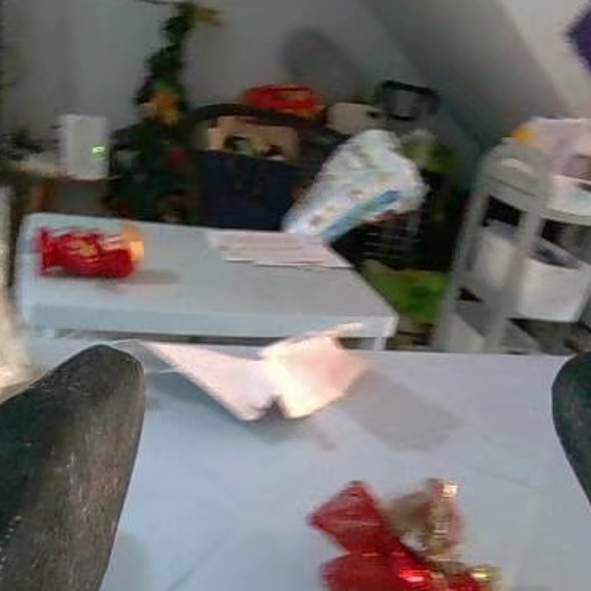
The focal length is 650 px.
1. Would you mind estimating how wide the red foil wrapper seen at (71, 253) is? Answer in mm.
84
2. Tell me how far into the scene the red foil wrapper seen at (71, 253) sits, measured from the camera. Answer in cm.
111.5
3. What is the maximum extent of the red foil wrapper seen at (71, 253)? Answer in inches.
6.9
